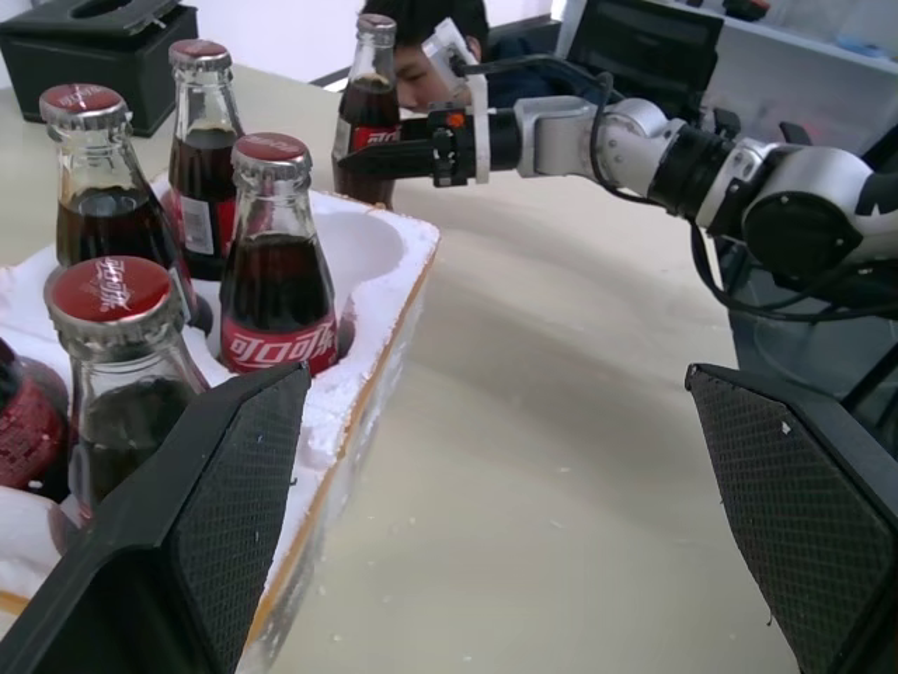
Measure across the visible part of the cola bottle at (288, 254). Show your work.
Physical span ~ 3.6 cm
Edge pixels: (230, 254), (322, 254)
Span in the image = 322 - 230 = 92 px
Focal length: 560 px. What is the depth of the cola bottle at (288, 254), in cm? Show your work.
Depth = focal length * physical span / span in the image = 560 * 3.6 / 92 = 21.9 cm
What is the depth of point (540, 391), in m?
0.387
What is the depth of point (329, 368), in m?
0.255
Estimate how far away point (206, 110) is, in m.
0.280
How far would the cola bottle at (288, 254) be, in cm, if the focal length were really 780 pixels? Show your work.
Depth = focal length * physical span / span in the image = 780 * 3.6 / 92 = 30.5 cm
